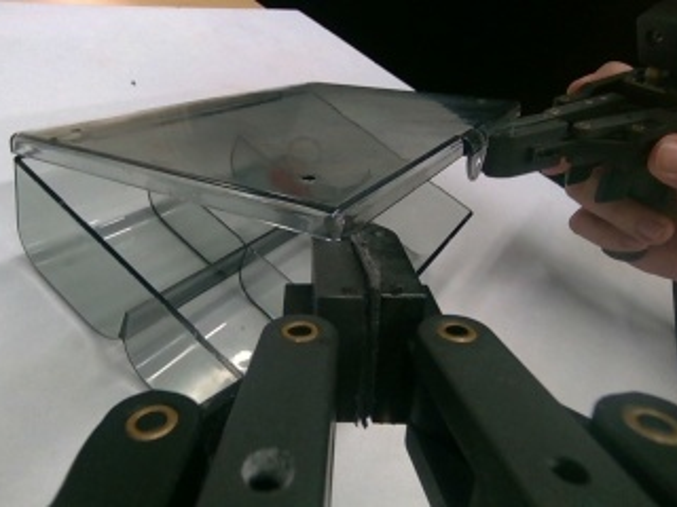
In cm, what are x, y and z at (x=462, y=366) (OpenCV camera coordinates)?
(1.7, 1.5, 6.4)

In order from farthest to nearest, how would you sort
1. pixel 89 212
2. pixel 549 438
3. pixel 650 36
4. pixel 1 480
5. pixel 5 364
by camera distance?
pixel 650 36 > pixel 89 212 > pixel 5 364 > pixel 1 480 > pixel 549 438

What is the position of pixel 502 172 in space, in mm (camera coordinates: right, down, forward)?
(79, -39, 229)

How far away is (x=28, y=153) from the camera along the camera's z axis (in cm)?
14.2

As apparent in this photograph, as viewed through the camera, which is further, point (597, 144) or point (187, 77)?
point (187, 77)

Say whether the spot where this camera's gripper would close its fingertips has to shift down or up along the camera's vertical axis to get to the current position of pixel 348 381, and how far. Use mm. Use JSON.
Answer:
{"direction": "down", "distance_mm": 20}

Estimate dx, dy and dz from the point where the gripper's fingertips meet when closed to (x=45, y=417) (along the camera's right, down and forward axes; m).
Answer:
(-0.091, 0.049, 0.022)

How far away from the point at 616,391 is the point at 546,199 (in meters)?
0.220

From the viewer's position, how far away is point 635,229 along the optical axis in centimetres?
28.1

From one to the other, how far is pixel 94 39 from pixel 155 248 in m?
0.201

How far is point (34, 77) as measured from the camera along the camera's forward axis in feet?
0.811

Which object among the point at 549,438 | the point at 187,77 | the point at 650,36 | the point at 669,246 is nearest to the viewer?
the point at 549,438

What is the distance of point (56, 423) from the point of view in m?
0.134

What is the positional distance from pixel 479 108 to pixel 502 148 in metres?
0.042

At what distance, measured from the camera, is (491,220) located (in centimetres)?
37.3

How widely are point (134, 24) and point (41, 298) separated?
0.911 ft

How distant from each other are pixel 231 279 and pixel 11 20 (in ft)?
0.785

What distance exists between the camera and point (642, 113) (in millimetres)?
249

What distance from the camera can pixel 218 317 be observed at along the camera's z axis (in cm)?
19.0

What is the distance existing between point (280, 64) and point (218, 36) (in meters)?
0.059

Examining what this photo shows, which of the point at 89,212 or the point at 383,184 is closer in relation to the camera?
the point at 383,184

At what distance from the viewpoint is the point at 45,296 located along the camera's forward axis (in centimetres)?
16.1

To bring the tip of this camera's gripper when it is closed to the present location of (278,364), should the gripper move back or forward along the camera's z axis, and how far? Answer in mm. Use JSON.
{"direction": "back", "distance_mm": 49}

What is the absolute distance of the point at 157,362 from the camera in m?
0.162

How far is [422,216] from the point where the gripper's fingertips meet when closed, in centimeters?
16.0

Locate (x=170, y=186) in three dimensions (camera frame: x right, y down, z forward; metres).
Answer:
(-0.043, -0.017, 0.114)

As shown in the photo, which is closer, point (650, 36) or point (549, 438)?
point (549, 438)
